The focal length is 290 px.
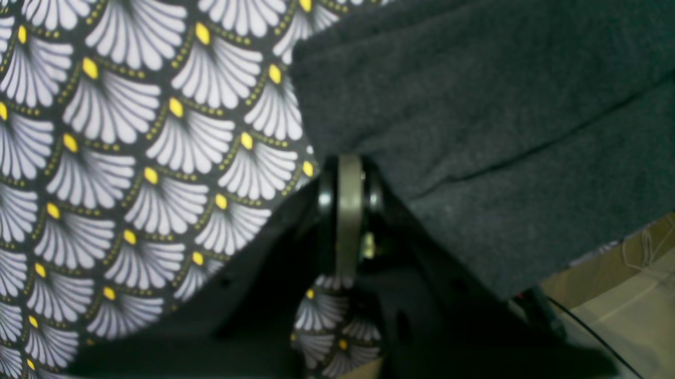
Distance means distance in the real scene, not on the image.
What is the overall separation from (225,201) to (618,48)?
178 millimetres

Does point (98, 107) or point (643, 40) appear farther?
point (643, 40)

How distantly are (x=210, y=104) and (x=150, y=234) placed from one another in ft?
0.187

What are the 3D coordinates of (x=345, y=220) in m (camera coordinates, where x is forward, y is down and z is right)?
(0.091, 0.009, 0.001)

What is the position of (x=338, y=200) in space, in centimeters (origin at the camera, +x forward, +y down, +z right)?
(9.1, 0.3, -0.1)

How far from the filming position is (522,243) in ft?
0.450

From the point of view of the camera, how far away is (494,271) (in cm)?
13.7

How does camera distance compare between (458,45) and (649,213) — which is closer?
(458,45)

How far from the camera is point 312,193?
9.5cm

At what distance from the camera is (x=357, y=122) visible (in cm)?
11.6

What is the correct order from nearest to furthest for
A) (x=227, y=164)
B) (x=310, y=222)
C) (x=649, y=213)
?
(x=310, y=222)
(x=227, y=164)
(x=649, y=213)

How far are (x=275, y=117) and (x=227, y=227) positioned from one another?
49 mm

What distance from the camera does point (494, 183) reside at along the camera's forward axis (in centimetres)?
13.0

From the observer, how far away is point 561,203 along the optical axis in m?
0.135

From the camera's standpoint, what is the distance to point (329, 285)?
0.135 metres

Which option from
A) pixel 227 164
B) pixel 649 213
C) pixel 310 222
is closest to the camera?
pixel 310 222

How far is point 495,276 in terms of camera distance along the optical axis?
137 mm

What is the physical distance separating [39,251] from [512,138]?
0.196m

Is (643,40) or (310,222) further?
(643,40)

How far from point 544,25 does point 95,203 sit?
0.188 meters

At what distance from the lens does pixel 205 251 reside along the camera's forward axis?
11.9 centimetres

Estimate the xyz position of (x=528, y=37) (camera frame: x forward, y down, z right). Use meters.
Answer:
(0.115, -0.063, 0.075)

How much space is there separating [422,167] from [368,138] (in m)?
0.026
